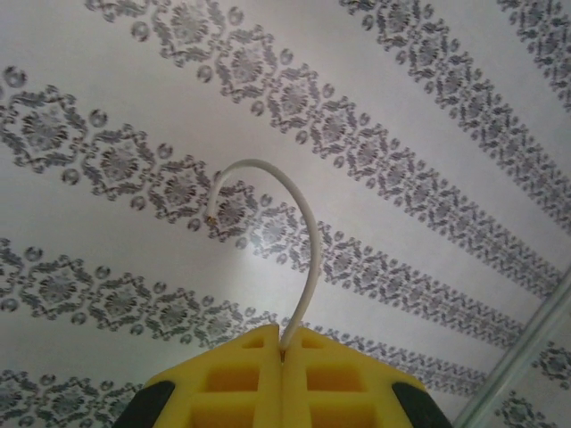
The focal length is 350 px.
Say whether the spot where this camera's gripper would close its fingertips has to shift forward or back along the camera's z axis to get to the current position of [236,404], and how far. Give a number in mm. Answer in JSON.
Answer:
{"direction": "back", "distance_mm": 35}

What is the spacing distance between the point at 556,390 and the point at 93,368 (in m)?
0.85

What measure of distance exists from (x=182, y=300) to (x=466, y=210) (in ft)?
1.43

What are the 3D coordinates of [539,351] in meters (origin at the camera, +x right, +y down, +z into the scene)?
(0.556, 0.289, 0.743)

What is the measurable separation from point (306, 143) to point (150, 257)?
0.20 m

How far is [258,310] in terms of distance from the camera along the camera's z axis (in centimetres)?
44.2

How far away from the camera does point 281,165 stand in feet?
1.24

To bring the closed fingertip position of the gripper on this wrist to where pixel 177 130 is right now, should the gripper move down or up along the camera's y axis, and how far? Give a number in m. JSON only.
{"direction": "up", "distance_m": 0.113}

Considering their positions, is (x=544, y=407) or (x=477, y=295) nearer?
(x=477, y=295)

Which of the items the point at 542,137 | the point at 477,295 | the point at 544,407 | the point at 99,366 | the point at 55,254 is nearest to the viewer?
the point at 55,254

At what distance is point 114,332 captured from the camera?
1.215 ft

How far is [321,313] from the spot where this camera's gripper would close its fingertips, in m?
0.41

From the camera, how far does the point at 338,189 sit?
0.42 meters

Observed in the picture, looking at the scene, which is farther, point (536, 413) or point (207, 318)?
point (536, 413)

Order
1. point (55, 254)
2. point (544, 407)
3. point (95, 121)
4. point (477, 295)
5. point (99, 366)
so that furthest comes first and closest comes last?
point (544, 407) > point (477, 295) > point (99, 366) > point (55, 254) > point (95, 121)

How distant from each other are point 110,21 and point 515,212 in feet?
2.09

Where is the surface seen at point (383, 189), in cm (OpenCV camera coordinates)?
(13.4, -3.5, 45.3)

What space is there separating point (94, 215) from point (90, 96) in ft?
0.34

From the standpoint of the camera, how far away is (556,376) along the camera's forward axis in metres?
0.71

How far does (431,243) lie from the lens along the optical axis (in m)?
0.53

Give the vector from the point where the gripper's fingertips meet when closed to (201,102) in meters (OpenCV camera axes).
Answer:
(-0.072, -0.138, 0.226)

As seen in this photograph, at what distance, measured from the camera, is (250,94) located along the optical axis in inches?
13.24

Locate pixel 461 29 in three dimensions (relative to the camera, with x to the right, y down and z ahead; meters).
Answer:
(0.216, -0.222, 0.411)

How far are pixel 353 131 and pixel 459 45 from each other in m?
0.17

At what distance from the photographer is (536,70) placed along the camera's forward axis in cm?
48.8

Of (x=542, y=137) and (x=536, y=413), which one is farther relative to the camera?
(x=536, y=413)

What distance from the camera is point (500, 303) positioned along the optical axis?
683mm
